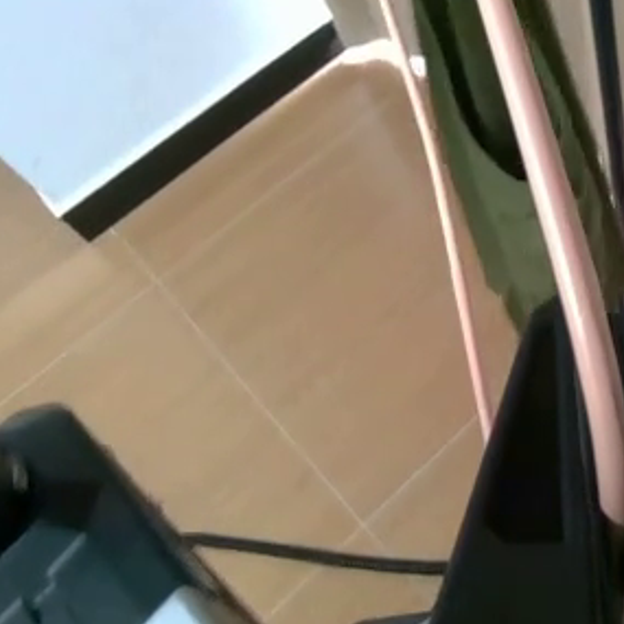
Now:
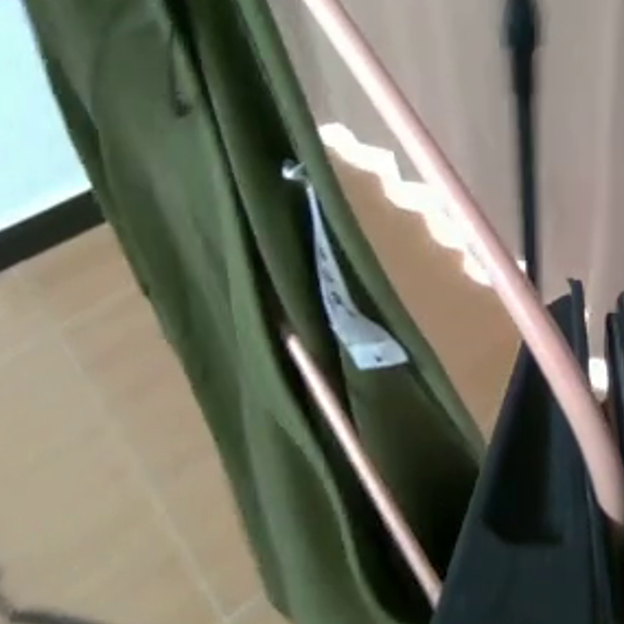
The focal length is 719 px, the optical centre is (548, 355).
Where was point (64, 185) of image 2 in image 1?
[138, 141]
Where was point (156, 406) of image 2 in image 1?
[264, 339]
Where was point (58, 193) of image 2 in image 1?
[134, 150]
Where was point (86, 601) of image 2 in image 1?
[238, 521]
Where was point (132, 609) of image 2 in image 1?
[280, 525]
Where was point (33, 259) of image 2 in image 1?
[125, 218]
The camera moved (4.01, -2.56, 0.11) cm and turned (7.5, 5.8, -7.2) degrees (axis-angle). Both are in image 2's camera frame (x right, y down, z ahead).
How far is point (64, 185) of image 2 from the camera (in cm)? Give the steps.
In image 1: (138, 141)
Lens distortion: too large to triangulate
Estimated depth: about 173.5 cm
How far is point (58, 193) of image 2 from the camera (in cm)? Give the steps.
In image 1: (134, 150)
Lens distortion: too large to triangulate
Estimated depth: about 173.6 cm
